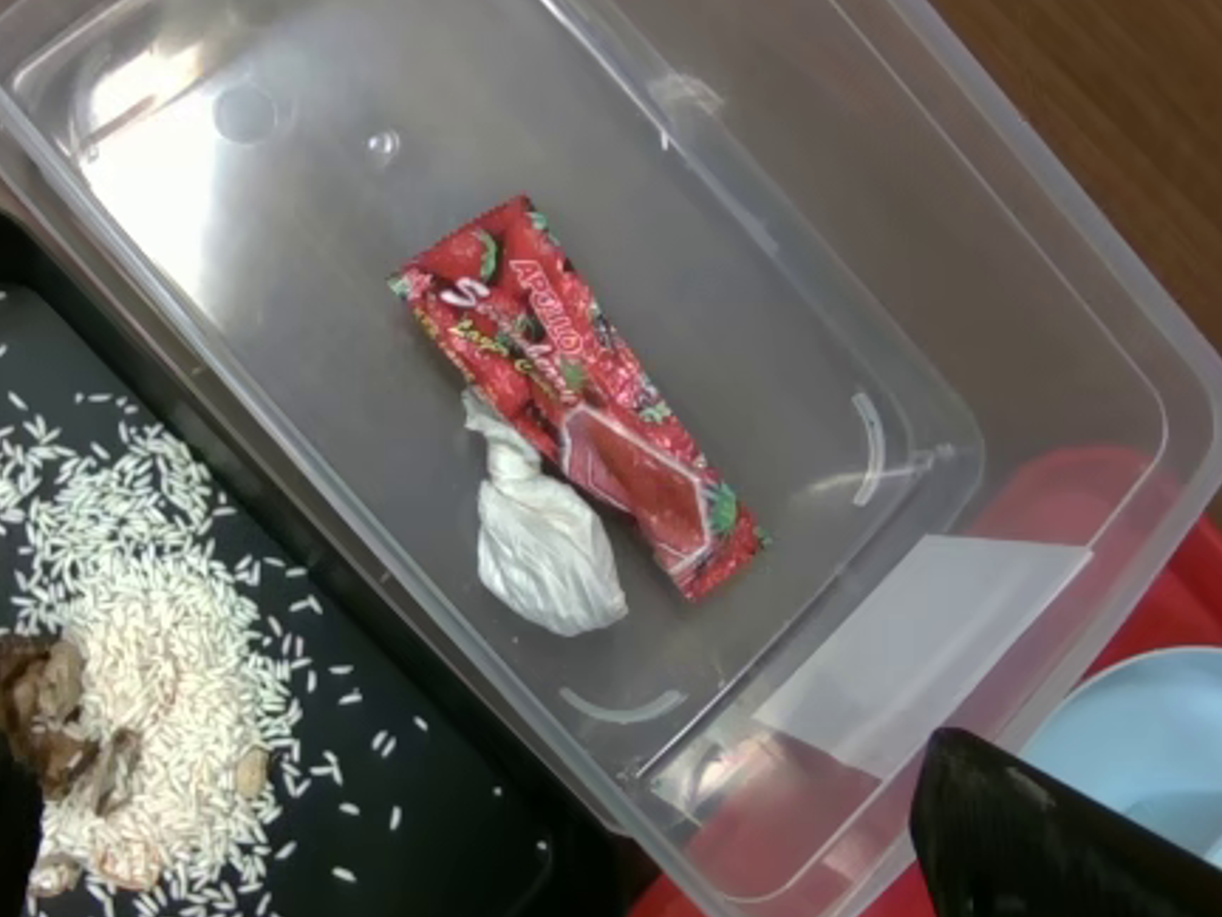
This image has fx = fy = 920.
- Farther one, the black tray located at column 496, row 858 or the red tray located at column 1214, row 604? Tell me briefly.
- I think the red tray.
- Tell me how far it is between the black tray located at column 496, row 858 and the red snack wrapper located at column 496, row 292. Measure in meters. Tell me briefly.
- Around 0.17 meters.
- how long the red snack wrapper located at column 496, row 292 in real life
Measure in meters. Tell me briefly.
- Maybe 0.14 meters.
